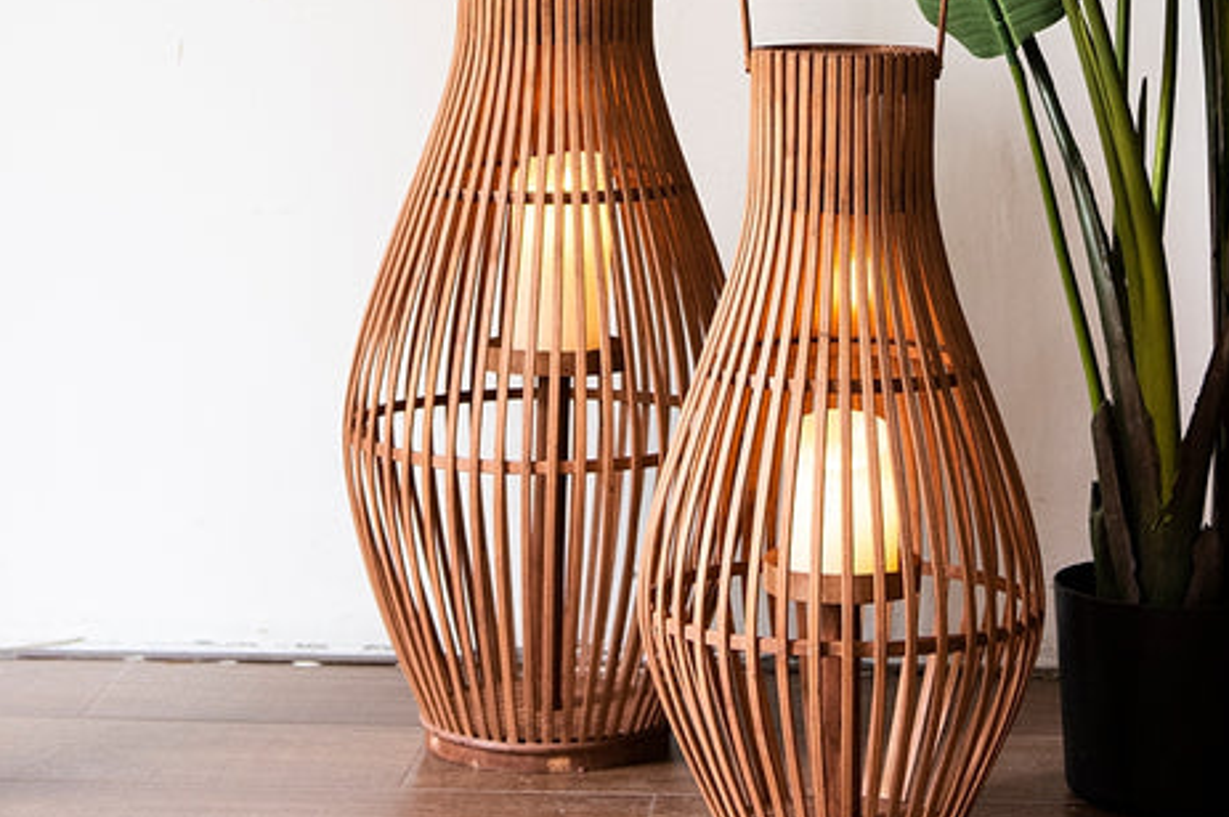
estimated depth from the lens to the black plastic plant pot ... 201 cm.
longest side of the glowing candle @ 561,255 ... 12 cm.
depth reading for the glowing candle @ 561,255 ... 206 cm.
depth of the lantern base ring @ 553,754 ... 208 cm.
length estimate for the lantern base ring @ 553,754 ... 15 cm.
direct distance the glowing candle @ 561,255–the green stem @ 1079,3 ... 36 cm.
